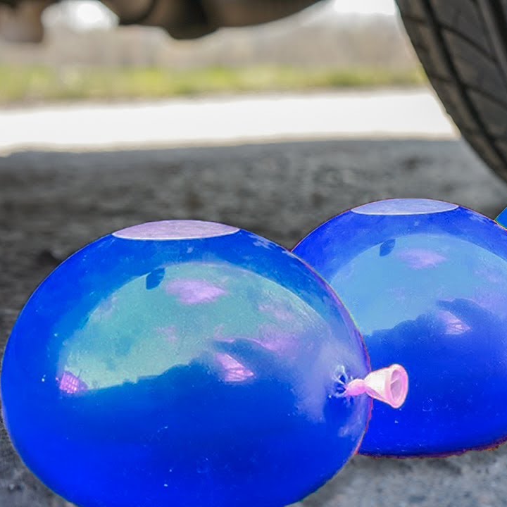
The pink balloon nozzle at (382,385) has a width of 0.013 m.
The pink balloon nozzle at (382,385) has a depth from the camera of 0.573 m.
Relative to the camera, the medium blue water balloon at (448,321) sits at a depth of 0.618 m.
